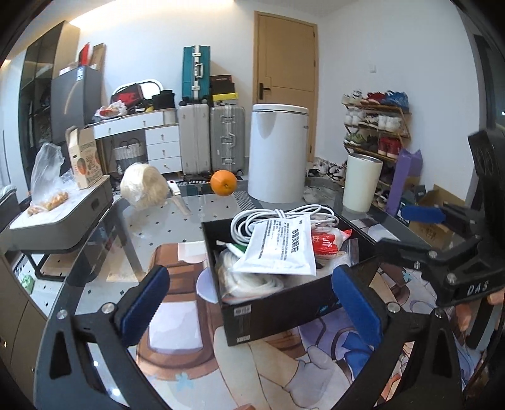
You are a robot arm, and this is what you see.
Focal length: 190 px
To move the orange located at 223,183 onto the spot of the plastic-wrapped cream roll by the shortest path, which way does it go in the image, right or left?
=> left
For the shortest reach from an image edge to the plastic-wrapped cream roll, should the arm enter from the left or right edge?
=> left
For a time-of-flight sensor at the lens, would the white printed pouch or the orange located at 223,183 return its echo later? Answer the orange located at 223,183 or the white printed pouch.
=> the orange
